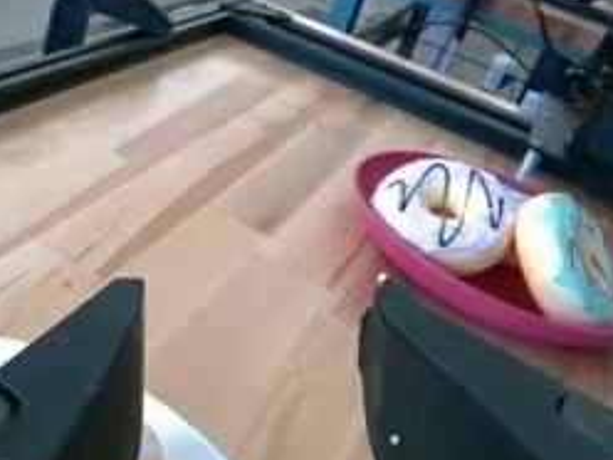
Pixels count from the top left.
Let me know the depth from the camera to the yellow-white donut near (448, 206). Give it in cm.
The depth is 47.2cm.
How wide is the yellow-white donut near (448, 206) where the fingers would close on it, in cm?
I'd say 8.3cm.
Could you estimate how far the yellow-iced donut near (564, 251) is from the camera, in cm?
Estimated at 44.2cm.
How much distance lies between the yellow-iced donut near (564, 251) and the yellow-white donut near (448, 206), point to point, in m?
Best guess: 0.067m.
